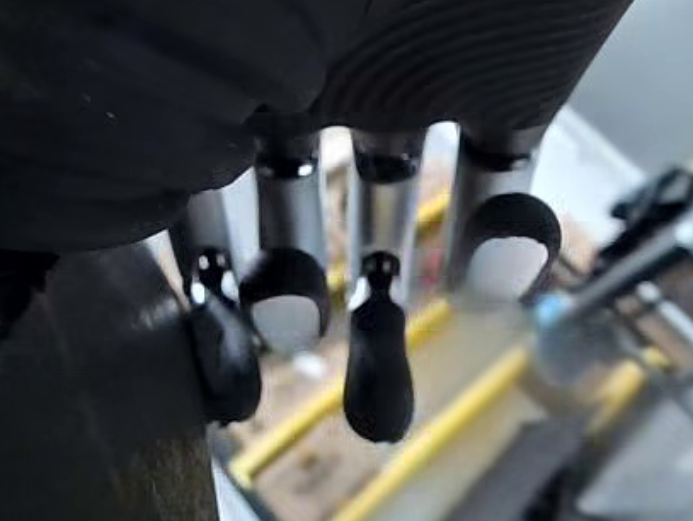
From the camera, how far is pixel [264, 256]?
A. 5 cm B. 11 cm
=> B
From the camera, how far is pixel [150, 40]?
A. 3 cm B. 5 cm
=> B
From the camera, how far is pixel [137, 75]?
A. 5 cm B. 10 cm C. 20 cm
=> A
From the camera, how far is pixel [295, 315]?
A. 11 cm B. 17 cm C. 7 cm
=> A
